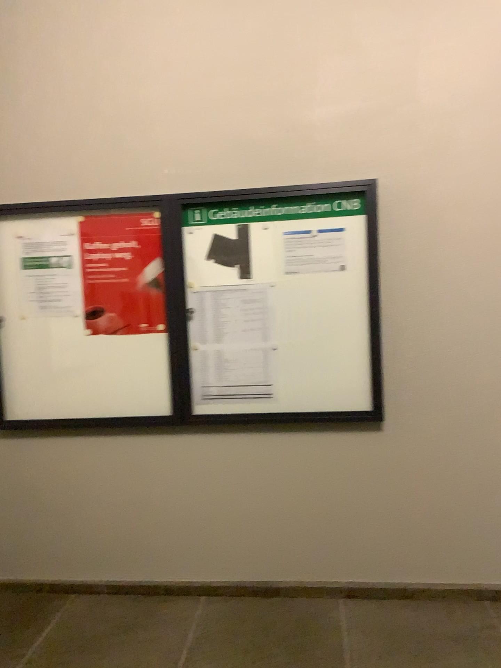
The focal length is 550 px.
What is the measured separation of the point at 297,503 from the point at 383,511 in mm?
417

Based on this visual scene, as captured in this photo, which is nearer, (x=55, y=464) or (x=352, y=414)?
(x=352, y=414)

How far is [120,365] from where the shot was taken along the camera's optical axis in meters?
2.76

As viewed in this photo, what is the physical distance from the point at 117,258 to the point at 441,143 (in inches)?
63.7

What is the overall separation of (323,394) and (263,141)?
124cm

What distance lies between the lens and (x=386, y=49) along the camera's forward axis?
2529mm

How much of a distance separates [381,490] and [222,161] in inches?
69.2

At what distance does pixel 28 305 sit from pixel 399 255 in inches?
72.4

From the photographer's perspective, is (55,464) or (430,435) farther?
(55,464)

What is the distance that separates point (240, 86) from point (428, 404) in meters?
1.75

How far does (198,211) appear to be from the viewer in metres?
2.67

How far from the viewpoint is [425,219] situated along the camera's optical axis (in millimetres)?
2572

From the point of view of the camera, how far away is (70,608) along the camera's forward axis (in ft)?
8.79

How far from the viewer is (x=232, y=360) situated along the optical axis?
2.70 meters

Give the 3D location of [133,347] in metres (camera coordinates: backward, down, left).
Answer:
(-2.75, 0.10, 0.58)

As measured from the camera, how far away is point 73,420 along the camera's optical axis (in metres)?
2.80

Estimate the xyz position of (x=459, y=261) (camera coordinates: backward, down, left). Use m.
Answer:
(-2.57, -0.30, -0.97)

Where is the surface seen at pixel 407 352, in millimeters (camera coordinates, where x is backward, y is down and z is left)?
(-2623, 121, -746)

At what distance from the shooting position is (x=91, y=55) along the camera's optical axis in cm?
267

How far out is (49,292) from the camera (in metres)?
2.78
